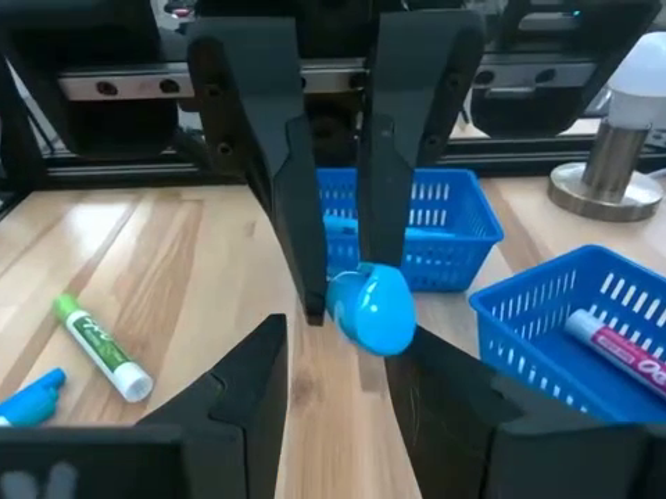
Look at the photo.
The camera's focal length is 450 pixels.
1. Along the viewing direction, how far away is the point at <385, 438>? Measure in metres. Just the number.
0.252
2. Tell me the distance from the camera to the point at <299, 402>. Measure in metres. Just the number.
0.269
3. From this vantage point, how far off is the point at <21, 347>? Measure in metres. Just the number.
0.301
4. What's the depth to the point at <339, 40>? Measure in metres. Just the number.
0.139
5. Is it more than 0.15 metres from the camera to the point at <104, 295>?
Yep.
